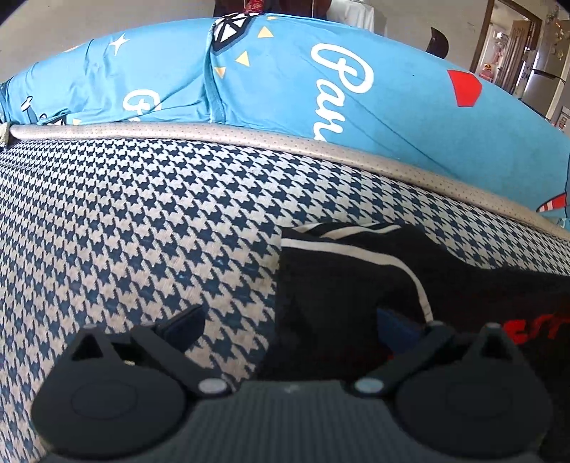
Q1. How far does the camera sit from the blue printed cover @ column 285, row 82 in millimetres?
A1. approximately 299 mm

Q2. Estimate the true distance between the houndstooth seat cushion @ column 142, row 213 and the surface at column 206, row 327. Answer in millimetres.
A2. approximately 140 mm

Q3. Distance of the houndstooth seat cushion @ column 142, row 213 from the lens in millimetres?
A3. approximately 238 mm

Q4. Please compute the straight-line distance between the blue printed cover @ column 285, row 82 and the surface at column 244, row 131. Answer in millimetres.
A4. approximately 85 mm

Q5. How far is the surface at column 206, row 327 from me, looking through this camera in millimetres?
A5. approximately 182 mm

